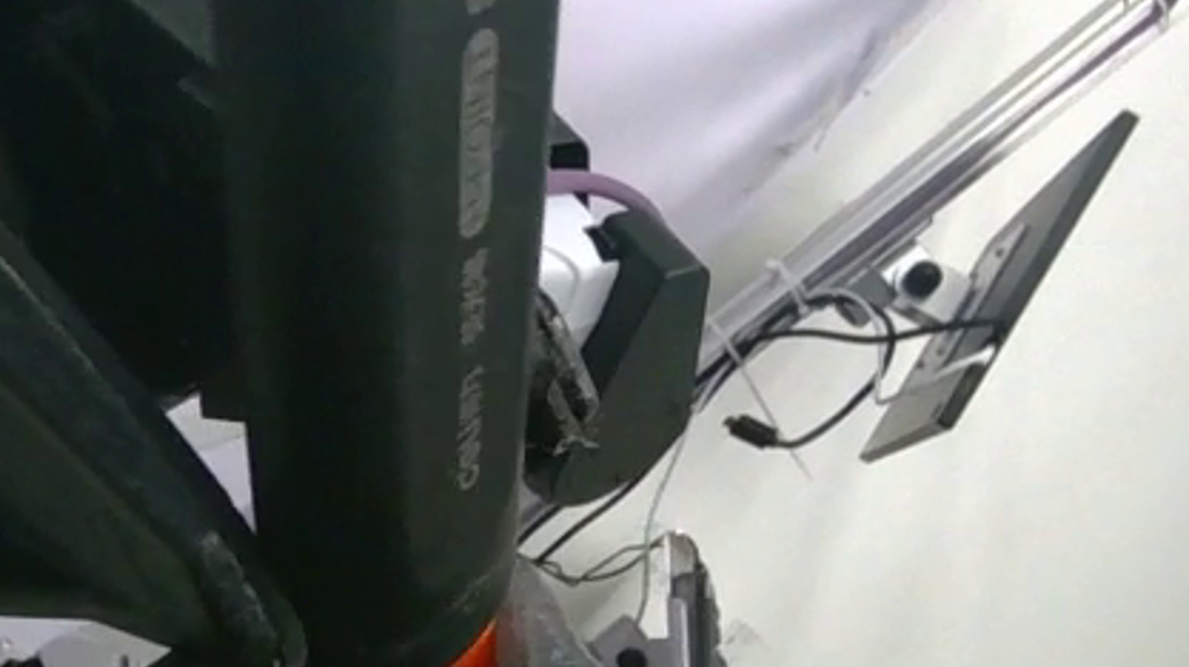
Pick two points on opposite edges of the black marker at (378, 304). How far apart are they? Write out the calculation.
Real size ≈ 2.4 cm
Edges: (238, 304), (534, 304)
Size in the image = 534 - 238 = 296 px
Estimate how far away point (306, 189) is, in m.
0.09
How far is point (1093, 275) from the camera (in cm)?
120.9
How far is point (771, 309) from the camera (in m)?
0.82
